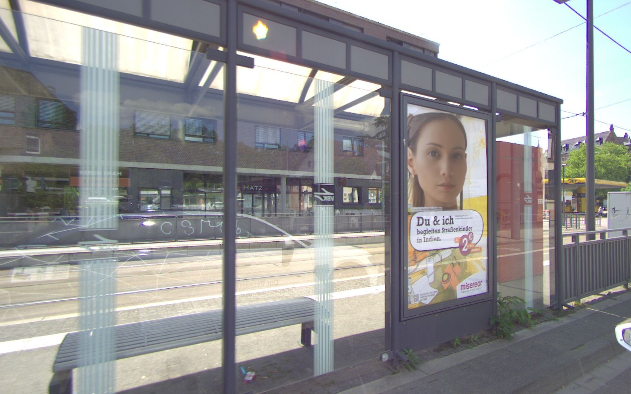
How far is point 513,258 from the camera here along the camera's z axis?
3.66m

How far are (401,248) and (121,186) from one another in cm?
3690

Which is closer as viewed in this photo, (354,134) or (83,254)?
(354,134)

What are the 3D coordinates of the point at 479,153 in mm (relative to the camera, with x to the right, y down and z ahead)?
(1663, -452, 3326)

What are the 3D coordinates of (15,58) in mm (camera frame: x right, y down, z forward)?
(-1388, -621, 1485)

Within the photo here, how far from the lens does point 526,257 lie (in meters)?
3.78

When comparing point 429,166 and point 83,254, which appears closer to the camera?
point 429,166

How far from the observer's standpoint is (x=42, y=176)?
1.57 metres

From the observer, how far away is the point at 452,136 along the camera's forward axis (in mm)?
3101

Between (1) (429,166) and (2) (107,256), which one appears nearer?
(1) (429,166)

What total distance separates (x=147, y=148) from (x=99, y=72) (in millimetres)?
20883

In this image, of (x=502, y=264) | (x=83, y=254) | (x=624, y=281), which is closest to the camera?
(x=502, y=264)

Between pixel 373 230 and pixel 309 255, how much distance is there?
5869 millimetres

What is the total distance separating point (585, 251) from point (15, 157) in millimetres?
6076

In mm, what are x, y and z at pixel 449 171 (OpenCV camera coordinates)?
(1243, -250, 3067)

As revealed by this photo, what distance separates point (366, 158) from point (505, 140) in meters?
25.1

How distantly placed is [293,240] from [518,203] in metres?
8.90

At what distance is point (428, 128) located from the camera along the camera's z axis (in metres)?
2.94

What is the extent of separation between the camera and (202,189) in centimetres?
2378

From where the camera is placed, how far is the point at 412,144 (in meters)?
2.82

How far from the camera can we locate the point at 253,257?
395 inches

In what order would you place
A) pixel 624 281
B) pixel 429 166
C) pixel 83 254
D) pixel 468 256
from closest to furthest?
1. pixel 429 166
2. pixel 468 256
3. pixel 624 281
4. pixel 83 254

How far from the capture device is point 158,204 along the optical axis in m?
20.9
